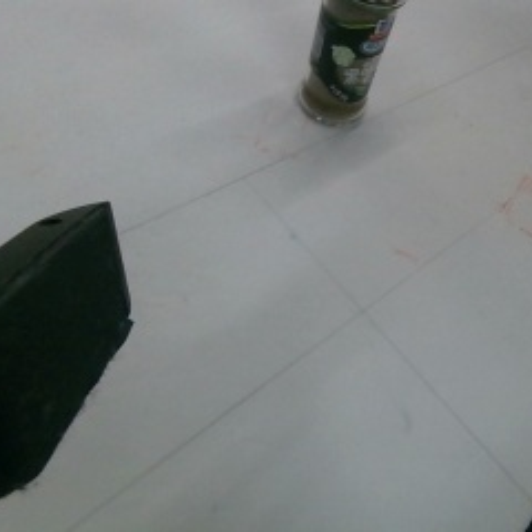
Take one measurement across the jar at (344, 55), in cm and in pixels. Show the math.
True size: about 3.3 cm
Endpoints: (314, 44), (374, 66)
Apparent size = sqrt((374 - 314)^2 + (66 - 44)^2) = 64 px
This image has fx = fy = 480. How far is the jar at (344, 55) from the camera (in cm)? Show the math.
Distance from the camera = focal length * true size / apparent size = 480 * 3.3 / 64 = 24.8 cm
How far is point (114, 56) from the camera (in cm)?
26.8
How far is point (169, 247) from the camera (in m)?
0.214
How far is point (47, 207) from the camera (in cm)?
21.0
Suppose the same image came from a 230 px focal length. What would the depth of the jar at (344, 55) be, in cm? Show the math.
Distance from the camera = focal length * true size / apparent size = 230 * 3.3 / 64 = 11.9 cm
